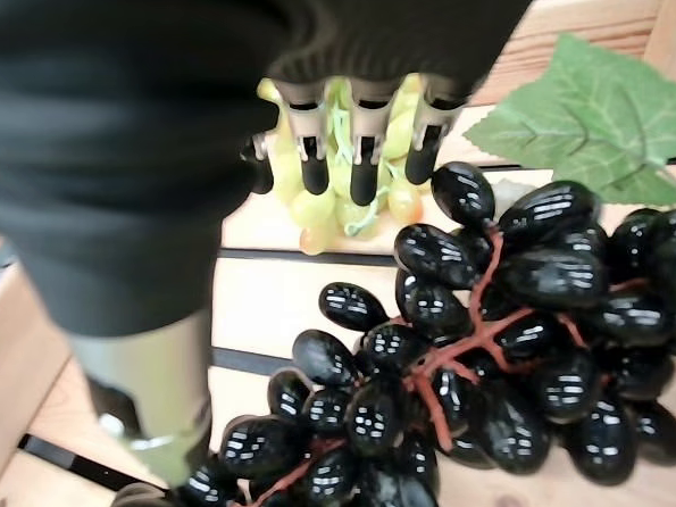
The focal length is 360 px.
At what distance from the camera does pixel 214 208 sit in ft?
0.216

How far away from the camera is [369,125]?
0.147 metres

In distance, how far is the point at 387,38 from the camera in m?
0.074

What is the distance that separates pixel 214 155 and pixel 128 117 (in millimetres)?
14

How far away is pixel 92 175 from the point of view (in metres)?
0.052

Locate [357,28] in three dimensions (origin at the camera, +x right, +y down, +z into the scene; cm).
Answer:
(0.3, -4.1, 6.9)

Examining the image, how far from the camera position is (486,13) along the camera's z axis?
7.5cm

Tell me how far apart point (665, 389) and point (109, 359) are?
0.167 meters

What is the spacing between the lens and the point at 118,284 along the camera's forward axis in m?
0.063

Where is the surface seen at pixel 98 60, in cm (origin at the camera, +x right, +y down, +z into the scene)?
(-3.0, -2.4, 4.4)

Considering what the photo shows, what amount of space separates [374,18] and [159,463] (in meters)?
0.113

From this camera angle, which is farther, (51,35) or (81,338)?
(81,338)

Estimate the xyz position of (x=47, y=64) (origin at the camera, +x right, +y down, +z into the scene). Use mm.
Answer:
(-36, -23, 44)

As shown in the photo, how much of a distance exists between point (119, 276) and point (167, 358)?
2.3 cm

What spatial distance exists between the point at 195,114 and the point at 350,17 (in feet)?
0.110

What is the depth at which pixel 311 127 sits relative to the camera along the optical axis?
6.06 inches

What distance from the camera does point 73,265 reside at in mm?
60

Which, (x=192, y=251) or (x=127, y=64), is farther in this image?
(x=192, y=251)

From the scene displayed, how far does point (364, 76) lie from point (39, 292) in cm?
8.4

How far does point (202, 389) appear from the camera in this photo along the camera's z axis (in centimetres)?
8.8

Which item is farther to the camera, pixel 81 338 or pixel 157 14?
pixel 81 338
